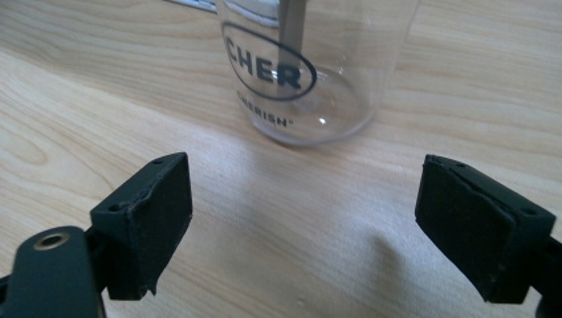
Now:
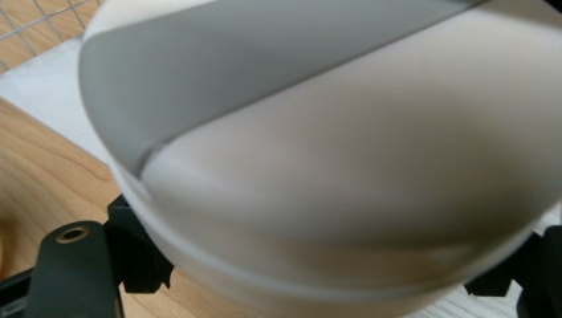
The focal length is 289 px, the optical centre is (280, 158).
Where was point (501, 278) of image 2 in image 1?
out of view
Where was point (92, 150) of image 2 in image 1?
out of view
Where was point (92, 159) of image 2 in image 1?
out of view
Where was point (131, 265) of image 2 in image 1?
out of view
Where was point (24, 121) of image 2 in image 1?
out of view
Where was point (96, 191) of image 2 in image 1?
out of view
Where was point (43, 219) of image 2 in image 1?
out of view
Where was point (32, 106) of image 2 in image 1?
out of view
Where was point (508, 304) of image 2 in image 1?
out of view
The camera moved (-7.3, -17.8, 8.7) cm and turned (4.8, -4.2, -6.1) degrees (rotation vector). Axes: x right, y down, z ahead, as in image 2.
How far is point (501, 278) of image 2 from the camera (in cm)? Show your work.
Same point in image 1: out of view, so can't triangulate
Depth by eye ≈ 7.4 cm
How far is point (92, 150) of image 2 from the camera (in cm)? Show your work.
Same point in image 1: out of view, so can't triangulate
Depth by eye ≈ 18.7 cm
